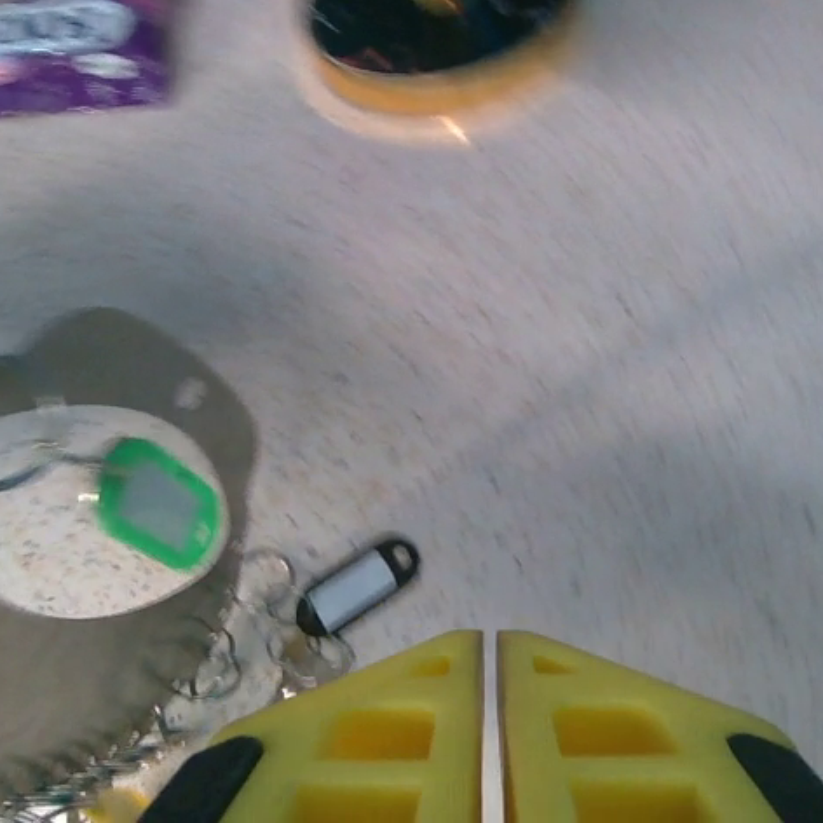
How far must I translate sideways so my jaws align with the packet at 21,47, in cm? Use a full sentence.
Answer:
Taken left-right from the claw, the packet at 21,47 is located 25.7 centimeters to the left.
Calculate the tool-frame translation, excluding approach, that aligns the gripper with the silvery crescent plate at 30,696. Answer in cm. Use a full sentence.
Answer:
To line the gripper up with the silvery crescent plate at 30,696 in its own frame, it should move 16.3 centimeters to the left and 12.7 centimeters down.
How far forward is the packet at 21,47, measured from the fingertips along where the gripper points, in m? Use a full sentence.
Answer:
The remaining forward travel before the fingers are even with the packet at 21,47 is 0.356 meters.
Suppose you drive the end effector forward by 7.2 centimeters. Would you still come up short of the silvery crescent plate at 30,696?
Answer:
Yes.
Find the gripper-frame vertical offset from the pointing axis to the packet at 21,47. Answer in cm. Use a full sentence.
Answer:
For the arm to point straight at the packet at 21,47, its up/down shift in the gripper's frame is 8.7 centimeters up.
